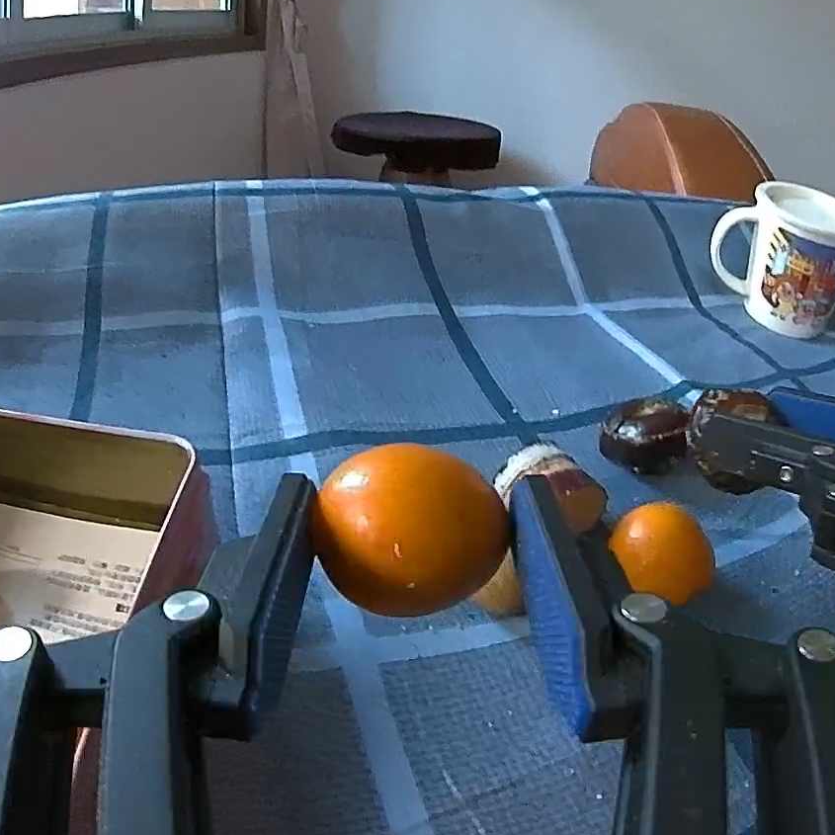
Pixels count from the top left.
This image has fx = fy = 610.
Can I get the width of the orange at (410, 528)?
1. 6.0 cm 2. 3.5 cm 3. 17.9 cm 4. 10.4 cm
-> 2
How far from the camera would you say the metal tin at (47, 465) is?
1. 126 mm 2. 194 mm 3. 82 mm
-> 2
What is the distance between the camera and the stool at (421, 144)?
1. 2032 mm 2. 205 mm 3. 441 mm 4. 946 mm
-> 1
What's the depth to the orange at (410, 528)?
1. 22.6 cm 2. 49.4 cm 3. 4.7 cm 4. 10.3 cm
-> 4
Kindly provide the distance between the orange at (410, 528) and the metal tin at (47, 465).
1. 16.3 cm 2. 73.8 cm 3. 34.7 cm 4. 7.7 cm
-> 1
